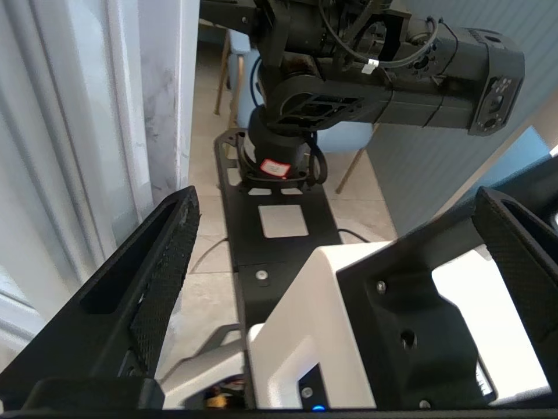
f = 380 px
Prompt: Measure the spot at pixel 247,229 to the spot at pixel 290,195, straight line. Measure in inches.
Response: around 3.6 in

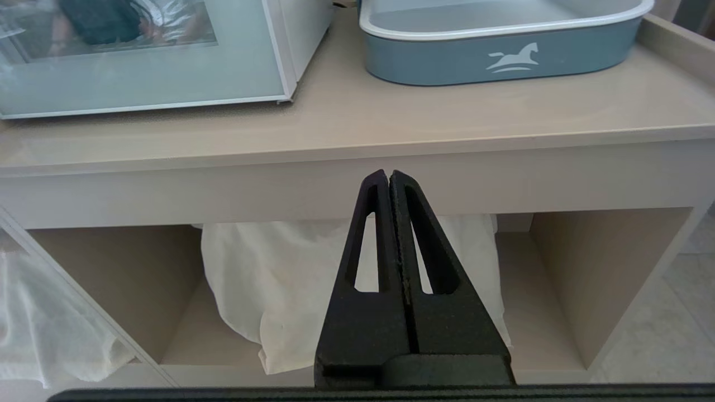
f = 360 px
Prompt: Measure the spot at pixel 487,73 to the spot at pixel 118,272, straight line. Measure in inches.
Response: around 26.2 in

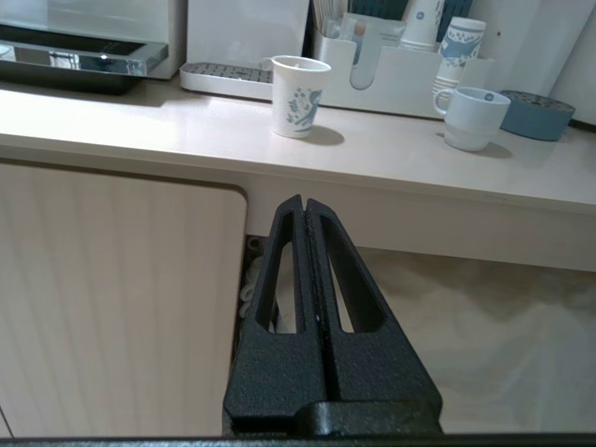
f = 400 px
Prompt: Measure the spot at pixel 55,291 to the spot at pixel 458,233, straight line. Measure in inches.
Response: around 21.5 in

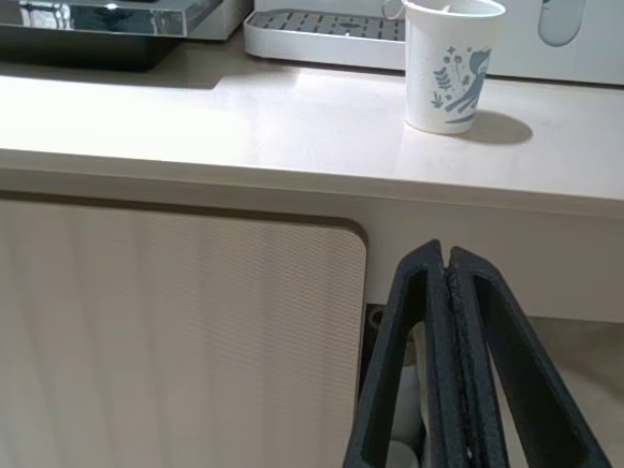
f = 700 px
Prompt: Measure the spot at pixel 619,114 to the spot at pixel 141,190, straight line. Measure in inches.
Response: around 15.9 in

